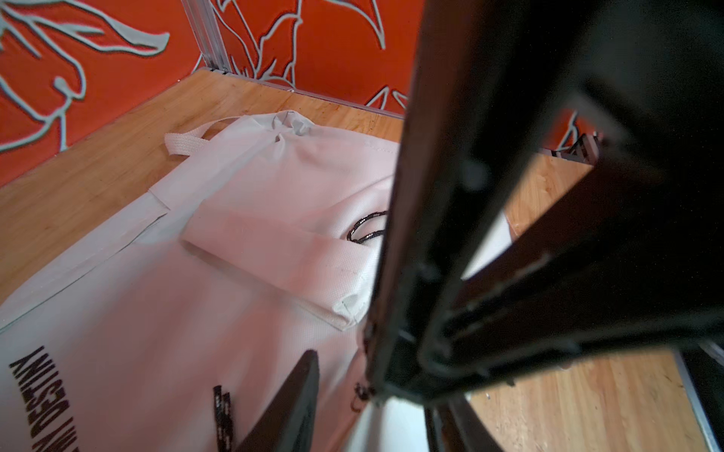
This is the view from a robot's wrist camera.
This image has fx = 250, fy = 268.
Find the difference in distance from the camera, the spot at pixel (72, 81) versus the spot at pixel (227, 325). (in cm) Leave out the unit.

15.2

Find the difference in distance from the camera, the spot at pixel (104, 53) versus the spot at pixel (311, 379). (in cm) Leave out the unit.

29.1

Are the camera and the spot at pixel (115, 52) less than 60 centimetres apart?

Yes.

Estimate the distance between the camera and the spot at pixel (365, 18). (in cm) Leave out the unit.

41.9

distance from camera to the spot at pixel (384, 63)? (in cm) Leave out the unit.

45.9

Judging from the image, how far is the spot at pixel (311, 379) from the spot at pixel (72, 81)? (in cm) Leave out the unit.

52.1

